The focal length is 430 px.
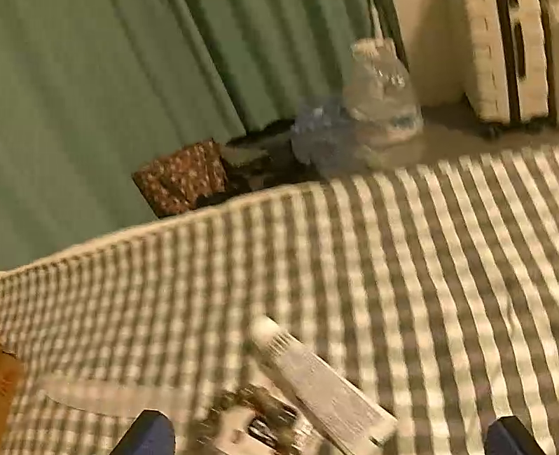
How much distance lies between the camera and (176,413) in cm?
26.3

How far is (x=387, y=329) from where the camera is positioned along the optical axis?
249 mm

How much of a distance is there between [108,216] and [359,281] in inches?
43.53

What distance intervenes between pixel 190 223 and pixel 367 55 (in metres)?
1.081

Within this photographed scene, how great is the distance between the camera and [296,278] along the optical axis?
305 mm

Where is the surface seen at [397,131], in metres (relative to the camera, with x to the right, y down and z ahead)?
(0.369, -0.317, 1.335)

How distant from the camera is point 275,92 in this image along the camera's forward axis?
192.2 cm

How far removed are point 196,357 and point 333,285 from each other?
0.108 metres

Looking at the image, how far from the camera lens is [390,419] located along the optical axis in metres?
0.200

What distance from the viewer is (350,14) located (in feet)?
5.379

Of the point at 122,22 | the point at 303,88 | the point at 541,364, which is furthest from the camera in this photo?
the point at 303,88

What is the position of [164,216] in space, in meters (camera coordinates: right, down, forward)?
(-0.425, -0.047, 1.564)

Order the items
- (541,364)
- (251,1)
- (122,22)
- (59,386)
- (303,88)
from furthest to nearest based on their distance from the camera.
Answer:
(303,88) → (251,1) → (122,22) → (59,386) → (541,364)

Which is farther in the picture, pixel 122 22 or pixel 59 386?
pixel 122 22

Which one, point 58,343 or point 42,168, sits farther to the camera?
point 42,168

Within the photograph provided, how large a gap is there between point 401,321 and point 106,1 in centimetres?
156.5

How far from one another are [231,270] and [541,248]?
0.754 ft

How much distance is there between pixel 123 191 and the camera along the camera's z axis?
4.364ft

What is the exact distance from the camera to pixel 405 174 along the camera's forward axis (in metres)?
0.341

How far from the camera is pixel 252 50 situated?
180.7 centimetres

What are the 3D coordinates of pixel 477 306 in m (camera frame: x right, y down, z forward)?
(0.118, 0.045, 0.237)

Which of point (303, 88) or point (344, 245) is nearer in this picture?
point (344, 245)

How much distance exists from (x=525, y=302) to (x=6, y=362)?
442 mm
